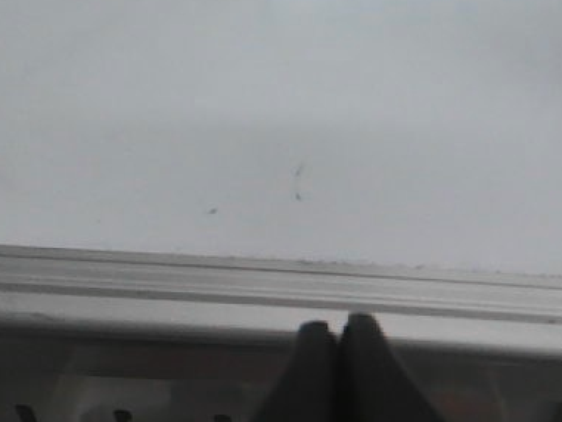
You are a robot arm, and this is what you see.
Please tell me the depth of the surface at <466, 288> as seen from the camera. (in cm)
17.2
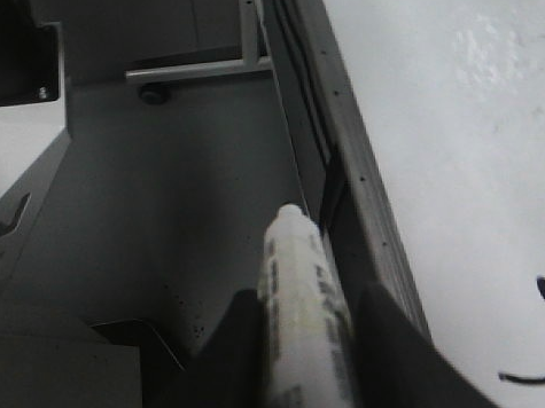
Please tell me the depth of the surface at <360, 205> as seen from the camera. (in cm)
30.3
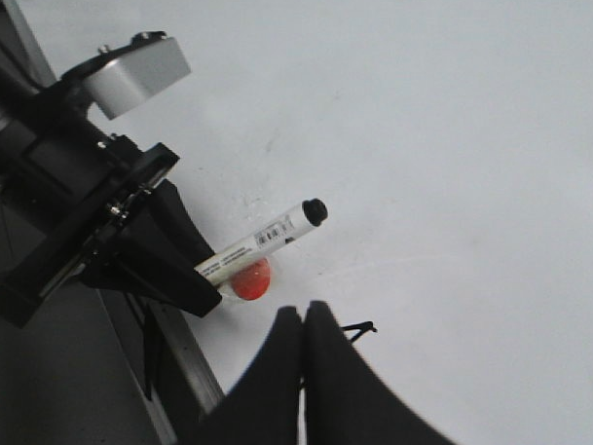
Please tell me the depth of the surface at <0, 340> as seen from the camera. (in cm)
119.6
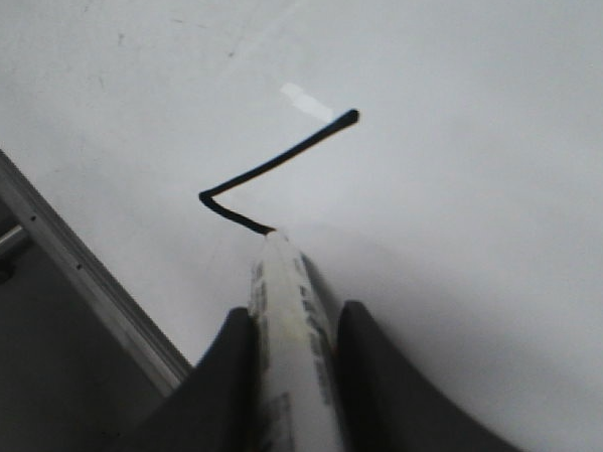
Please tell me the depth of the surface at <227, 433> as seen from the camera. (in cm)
6.9
